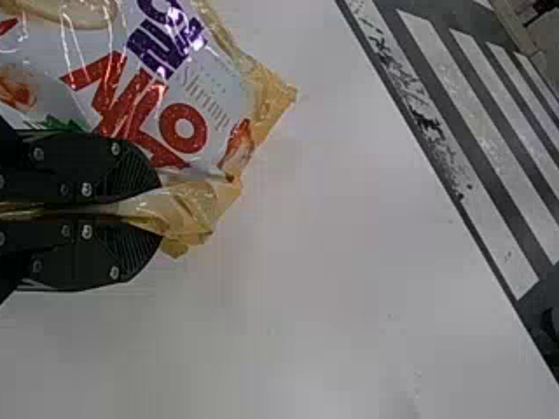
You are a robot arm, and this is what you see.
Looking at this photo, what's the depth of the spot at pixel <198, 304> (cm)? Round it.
24 centimetres
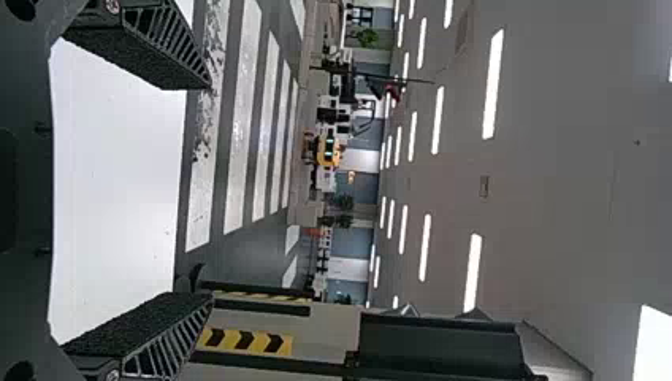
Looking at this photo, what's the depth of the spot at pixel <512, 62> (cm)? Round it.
364 centimetres
